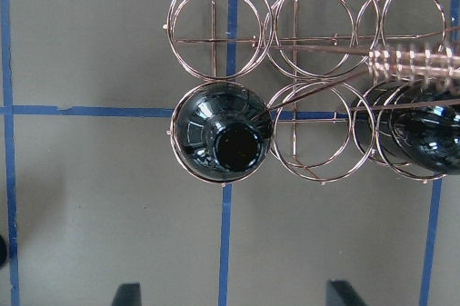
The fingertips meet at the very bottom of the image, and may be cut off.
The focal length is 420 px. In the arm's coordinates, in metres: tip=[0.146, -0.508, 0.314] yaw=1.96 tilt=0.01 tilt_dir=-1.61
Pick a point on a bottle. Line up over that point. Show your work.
Bottle: at (222, 127)
Where the gripper would land: (214, 171)
Gap right in the image ≈ 0.000 m
Gap up in the image ≈ 0.063 m
Image right, in the arm's axes = (cos(yaw), sin(yaw)) = (cos(1.96), sin(1.96)) = (-0.379, 0.925)
Image up, in the arm's axes = (-sin(yaw), cos(yaw)) = (-0.925, -0.379)
Move = gap right × image right + gap up × image up = 0.000 × (-0.379, 0.925) + 0.063 × (-0.925, -0.379) = (-0.058, -0.024) m
Target = tip + move = (0.146, -0.508) + (-0.058, -0.024) = (0.088, -0.532) m
Length of the move = √((-0.058)² + (-0.024)²) = 0.063 m
Lined up to begin with (within 0.02 m)? 0.063 ≥ 0.02, so no
